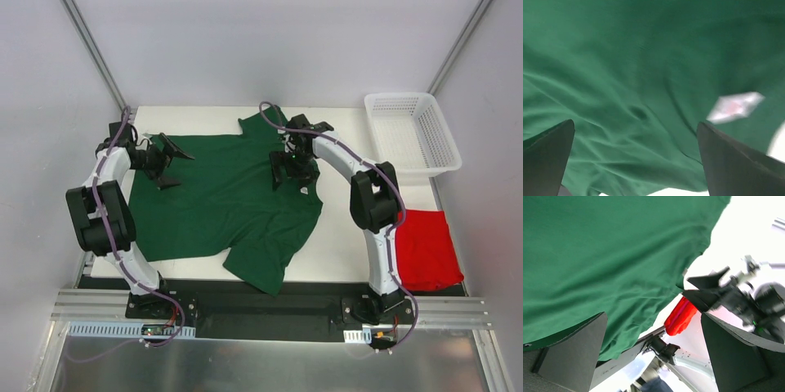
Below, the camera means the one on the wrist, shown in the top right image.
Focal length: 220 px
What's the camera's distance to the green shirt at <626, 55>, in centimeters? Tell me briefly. The z-distance from the camera to the green shirt at <626, 55> is 17.1 centimeters.
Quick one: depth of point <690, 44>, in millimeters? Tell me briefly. The distance from the camera to point <690, 44> is 153 millimeters.
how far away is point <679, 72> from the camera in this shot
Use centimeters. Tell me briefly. The depth of point <679, 72> is 17.0 centimeters.
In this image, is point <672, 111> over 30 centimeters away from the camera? No
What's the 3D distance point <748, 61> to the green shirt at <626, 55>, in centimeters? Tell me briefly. The Euclidean distance from point <748, 61> to the green shirt at <626, 55> measures 8.9 centimeters.
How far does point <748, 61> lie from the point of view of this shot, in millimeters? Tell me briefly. The distance between the lens and point <748, 61> is 149 millimeters.
